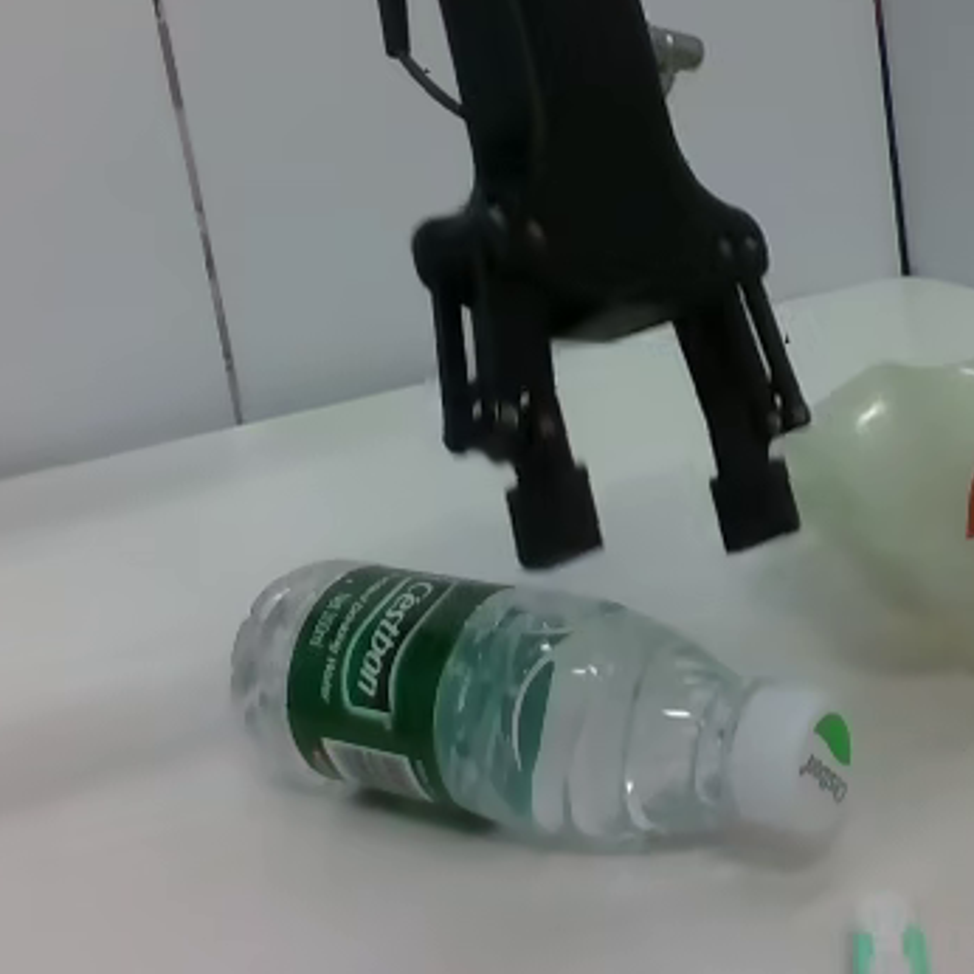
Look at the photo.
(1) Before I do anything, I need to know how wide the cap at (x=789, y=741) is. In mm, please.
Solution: 29mm
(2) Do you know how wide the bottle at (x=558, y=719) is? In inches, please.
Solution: 2in
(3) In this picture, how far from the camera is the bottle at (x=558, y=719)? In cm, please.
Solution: 42cm
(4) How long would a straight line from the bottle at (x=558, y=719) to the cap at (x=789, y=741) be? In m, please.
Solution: 0.06m
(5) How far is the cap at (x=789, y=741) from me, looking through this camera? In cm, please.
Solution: 39cm
